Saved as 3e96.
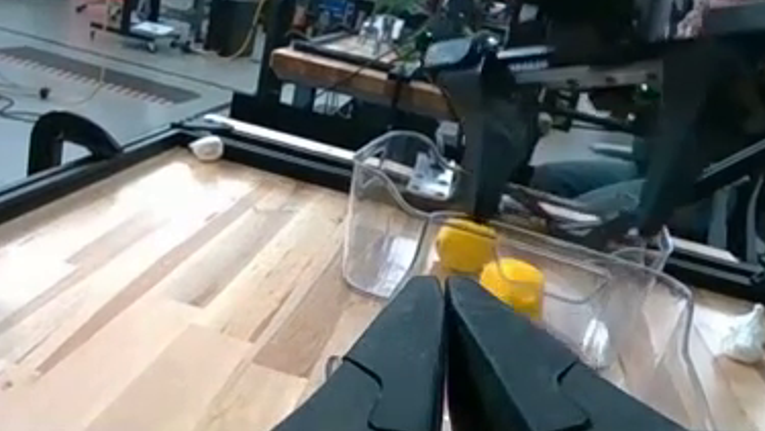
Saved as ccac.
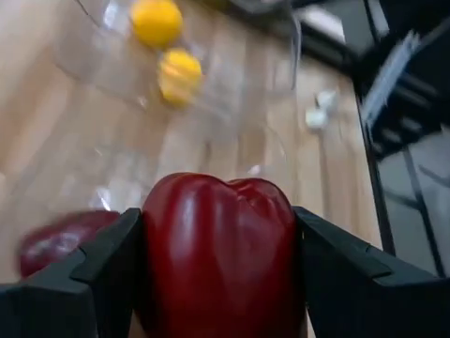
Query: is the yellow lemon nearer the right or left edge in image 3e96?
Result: Right.
